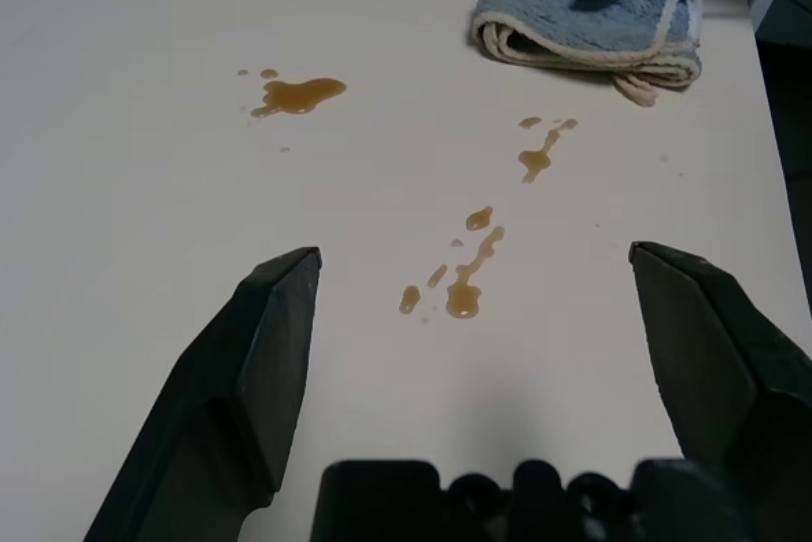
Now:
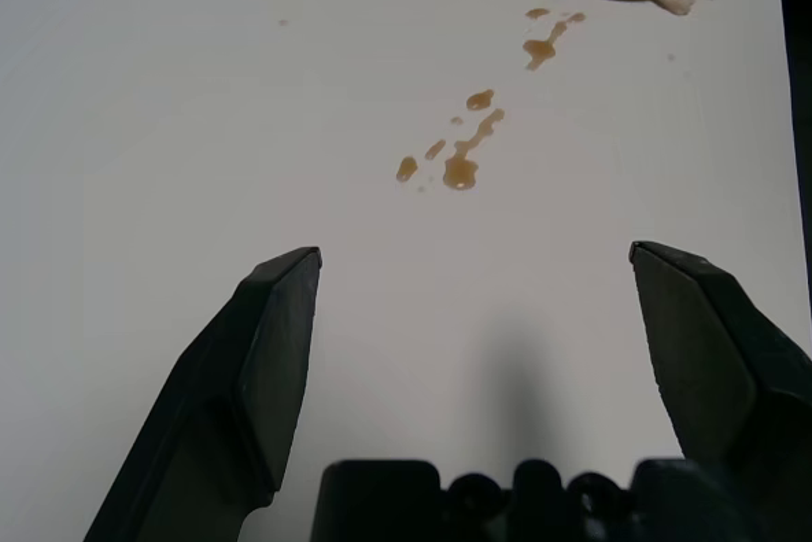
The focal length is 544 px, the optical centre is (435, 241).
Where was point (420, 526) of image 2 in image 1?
on the gripper
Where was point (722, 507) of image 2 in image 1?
on the gripper
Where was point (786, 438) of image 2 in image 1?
on the gripper
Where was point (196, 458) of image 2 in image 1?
on the gripper
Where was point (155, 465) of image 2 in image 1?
on the gripper
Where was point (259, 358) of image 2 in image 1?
on the gripper
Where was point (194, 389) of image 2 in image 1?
on the gripper
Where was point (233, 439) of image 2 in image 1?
on the gripper
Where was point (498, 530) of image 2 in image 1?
on the gripper
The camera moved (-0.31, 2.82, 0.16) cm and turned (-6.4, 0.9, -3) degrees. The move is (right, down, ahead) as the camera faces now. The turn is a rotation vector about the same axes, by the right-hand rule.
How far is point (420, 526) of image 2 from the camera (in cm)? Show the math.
Match in image 1: it moves with the camera, so can't triangulate
Depth by eye ≈ 6.0 cm
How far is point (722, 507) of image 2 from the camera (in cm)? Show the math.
Match in image 1: it moves with the camera, so can't triangulate
Depth by eye ≈ 5.8 cm
